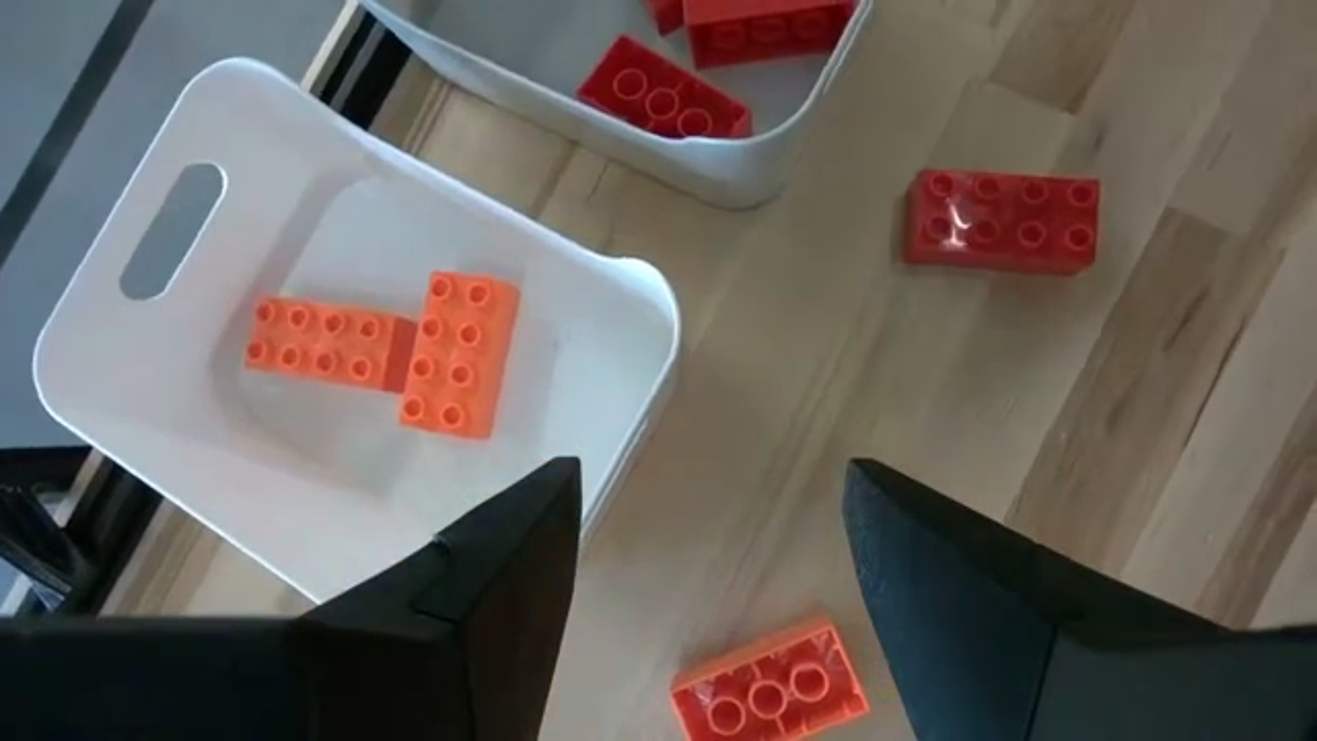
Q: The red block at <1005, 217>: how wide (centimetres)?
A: Roughly 3.6 centimetres.
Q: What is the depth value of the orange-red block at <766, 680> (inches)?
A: Roughly 9.2 inches.
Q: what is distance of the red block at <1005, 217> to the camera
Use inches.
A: Roughly 9.5 inches.
